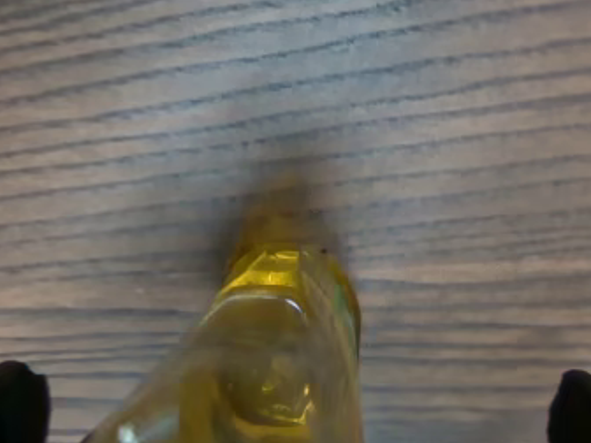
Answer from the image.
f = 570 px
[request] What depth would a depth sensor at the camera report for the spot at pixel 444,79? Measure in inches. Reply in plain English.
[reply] Somewhere near 7.2 in.
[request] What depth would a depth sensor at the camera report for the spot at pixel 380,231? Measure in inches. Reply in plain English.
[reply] Somewhere near 7.4 in.
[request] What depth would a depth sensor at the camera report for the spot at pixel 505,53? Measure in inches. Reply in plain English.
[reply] Somewhere near 7.2 in.
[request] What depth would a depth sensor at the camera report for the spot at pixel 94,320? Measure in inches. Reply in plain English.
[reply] Somewhere near 7.5 in.
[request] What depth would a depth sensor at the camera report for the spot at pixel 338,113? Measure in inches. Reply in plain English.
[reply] Somewhere near 7.2 in.
